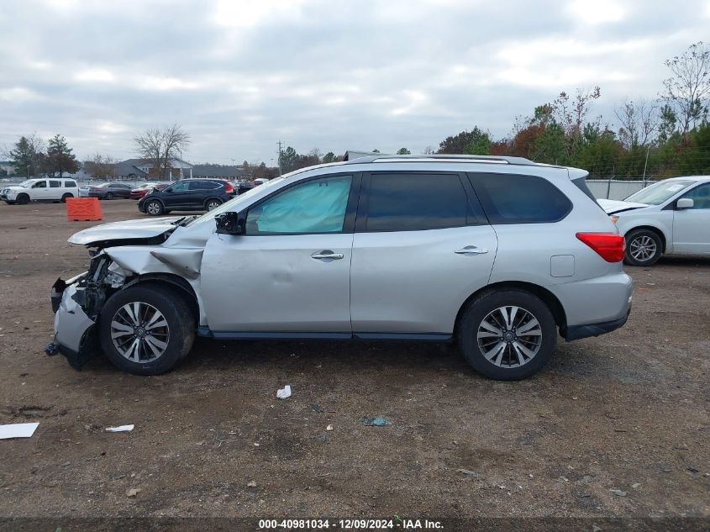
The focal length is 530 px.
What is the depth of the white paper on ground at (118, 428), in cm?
368.9
